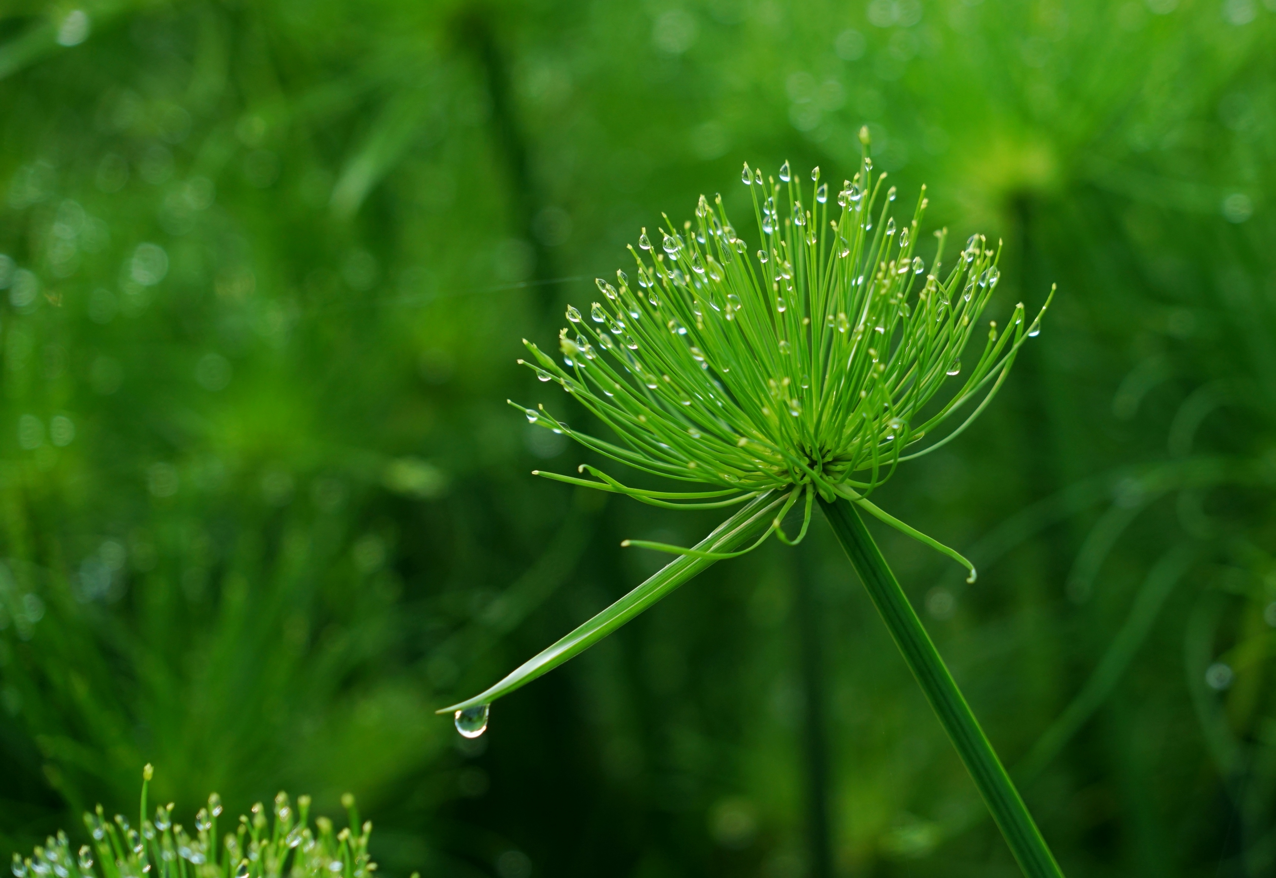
What length does the long green leaf seen at x=637, y=599 have? Answer in a sentence.
Answer:
The length of the long green leaf seen at x=637, y=599 is about 0.055 m.
Before I go further, how long is the lime green sprout seen at x=784, y=351? Answer in a sentence.
Answer:
End to end, the lime green sprout seen at x=784, y=351 spans about 0.078 m.
